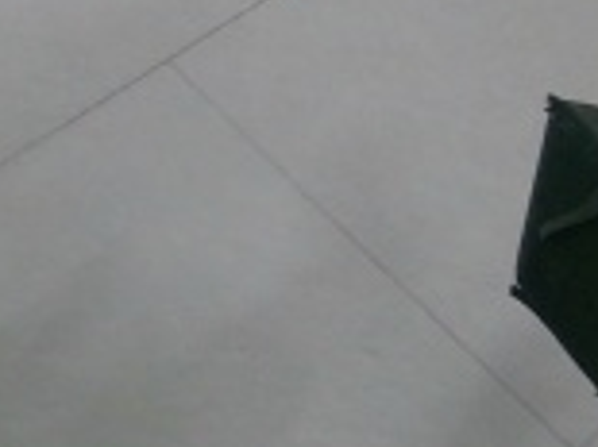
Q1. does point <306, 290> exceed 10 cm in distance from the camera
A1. yes

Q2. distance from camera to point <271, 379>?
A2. 12.6 cm

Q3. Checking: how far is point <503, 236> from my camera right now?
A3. 14.6 cm

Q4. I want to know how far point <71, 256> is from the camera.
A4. 13.0 cm

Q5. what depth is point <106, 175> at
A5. 13.8 cm

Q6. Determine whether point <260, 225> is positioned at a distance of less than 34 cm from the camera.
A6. yes

